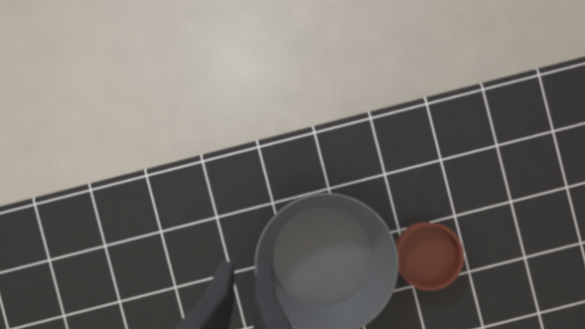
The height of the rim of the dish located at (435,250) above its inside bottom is 0.3 inches.
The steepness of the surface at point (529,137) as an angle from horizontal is 0 deg.
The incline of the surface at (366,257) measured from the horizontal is 2 deg.
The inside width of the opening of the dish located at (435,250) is 2.3 inches.
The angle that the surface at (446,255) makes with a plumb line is 90 deg.
